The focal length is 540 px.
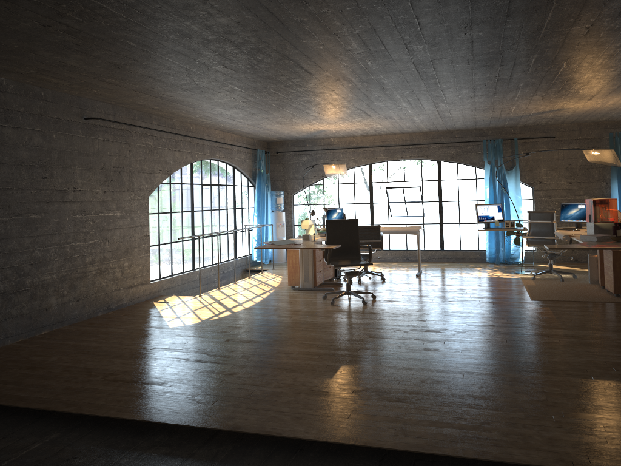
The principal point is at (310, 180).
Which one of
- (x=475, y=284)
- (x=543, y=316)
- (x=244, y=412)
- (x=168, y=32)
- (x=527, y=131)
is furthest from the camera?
(x=527, y=131)

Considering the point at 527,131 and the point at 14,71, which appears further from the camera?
the point at 527,131

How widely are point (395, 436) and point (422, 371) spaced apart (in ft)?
3.69

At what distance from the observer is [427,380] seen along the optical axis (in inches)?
148

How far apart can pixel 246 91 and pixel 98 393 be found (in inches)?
137

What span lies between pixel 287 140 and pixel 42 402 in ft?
26.5

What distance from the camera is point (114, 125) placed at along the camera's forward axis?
21.7 ft

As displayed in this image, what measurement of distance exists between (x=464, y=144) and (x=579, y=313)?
5009mm

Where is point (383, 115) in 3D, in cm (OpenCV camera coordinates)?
(110, -99, 809)

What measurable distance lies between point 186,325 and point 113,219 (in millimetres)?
1782

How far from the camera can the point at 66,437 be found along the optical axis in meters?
3.16

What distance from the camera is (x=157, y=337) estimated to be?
202 inches

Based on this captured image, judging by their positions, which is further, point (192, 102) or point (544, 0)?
point (192, 102)

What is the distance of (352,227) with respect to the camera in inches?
275

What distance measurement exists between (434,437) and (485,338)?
2.14m

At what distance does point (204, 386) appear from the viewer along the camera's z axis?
3743 millimetres

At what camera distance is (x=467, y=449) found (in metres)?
2.71

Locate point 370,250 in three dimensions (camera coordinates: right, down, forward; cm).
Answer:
(75, 87, 667)

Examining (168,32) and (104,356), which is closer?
(168,32)

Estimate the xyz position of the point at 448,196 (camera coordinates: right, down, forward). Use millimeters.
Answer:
(5610, 623, 21764)

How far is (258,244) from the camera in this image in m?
10.3

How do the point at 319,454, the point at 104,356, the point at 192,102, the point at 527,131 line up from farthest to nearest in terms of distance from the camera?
the point at 527,131
the point at 192,102
the point at 104,356
the point at 319,454

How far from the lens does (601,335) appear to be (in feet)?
15.7
